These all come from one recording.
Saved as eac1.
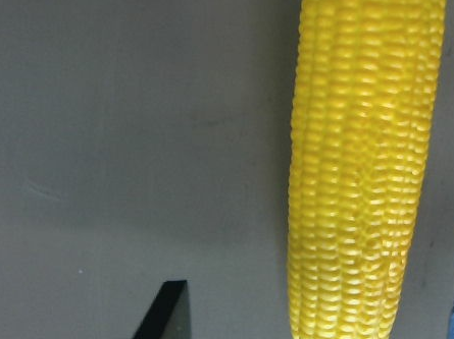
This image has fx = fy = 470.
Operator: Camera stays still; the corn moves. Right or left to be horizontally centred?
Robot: left
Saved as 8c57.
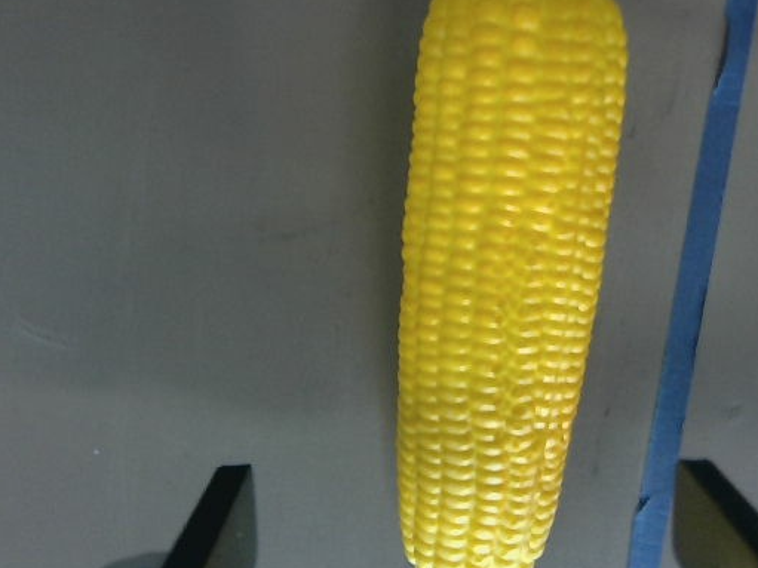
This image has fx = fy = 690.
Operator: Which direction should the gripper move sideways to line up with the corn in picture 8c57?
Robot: right
